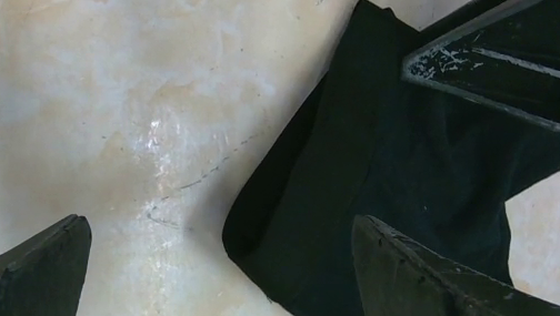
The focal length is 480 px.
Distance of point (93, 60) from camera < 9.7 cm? no
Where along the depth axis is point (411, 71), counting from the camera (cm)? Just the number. 25.5
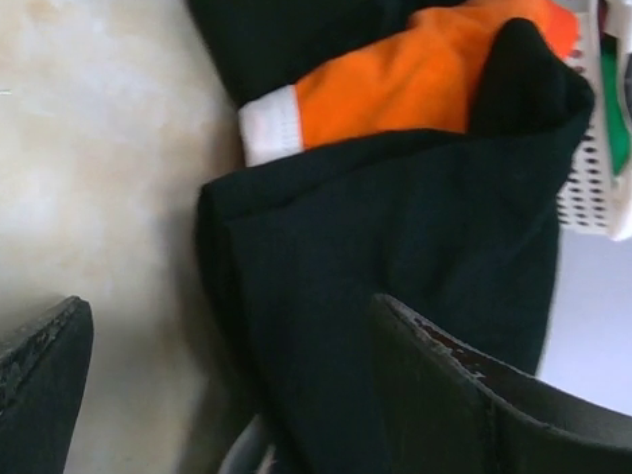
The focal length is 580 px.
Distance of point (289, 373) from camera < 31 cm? yes
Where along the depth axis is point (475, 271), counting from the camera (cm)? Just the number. 21.0
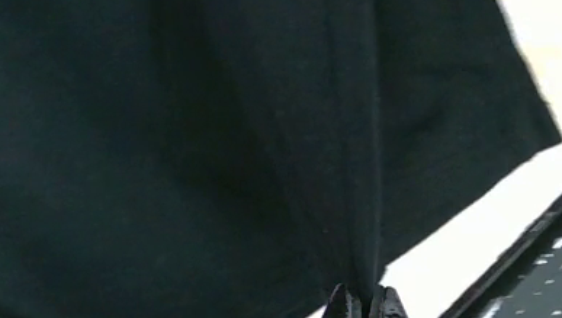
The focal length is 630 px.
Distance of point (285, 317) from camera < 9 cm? no
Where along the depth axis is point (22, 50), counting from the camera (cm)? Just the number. 20.8
